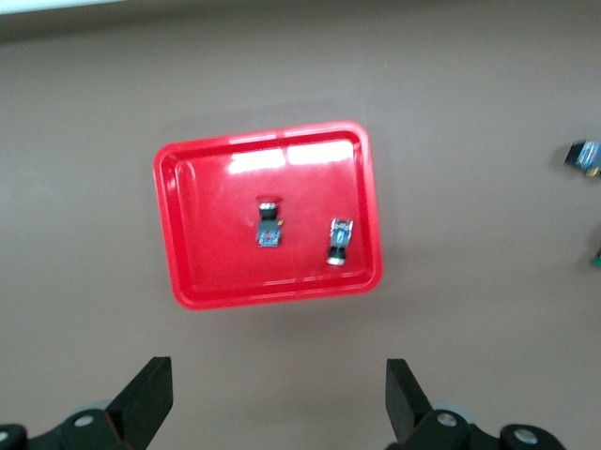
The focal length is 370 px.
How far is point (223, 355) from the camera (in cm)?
60.9
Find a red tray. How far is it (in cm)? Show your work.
Pixel: (314, 168)
Opposite edges: (162, 229), (376, 204)
Apparent size = sqrt((376 - 162)**2 + (229 - 204)**2) = 215 px
Real size ~ 33.4 cm
Distance = focal length * real size / apparent size = 370 * 33.4 / 215 = 57.5 cm
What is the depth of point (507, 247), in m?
0.575
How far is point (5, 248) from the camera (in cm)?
60.7
